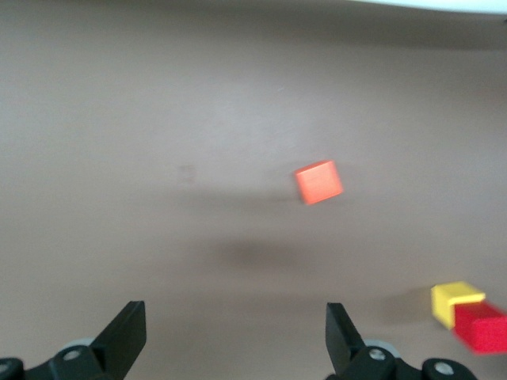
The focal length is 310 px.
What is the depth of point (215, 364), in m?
0.51
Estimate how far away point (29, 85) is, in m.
0.46
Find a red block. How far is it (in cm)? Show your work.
Pixel: (481, 324)
Opposite edges: (480, 302), (480, 354)
Size in pixels = 354 - 302 = 52 px
Physical size ~ 6.7 cm
Distance from the camera = focal length * physical size / size in pixels = 310 * 6.7 / 52 = 39.9 cm
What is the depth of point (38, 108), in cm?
46.0
